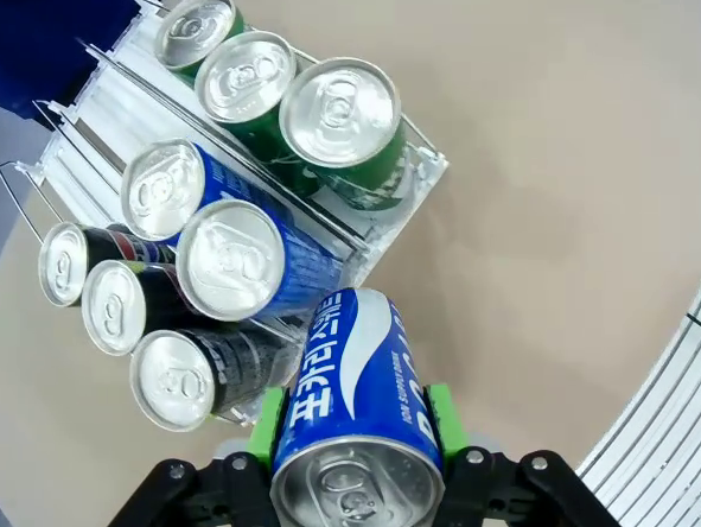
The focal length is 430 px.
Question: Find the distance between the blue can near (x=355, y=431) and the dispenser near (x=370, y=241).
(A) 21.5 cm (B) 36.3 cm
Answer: (A)

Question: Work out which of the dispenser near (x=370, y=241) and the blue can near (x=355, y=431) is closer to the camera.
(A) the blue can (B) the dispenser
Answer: (A)

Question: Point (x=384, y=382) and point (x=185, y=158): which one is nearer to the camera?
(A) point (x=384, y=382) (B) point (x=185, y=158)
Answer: (A)

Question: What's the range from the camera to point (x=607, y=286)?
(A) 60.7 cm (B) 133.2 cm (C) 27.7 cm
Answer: (C)

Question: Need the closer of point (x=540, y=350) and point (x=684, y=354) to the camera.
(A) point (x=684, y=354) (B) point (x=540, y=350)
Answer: (B)

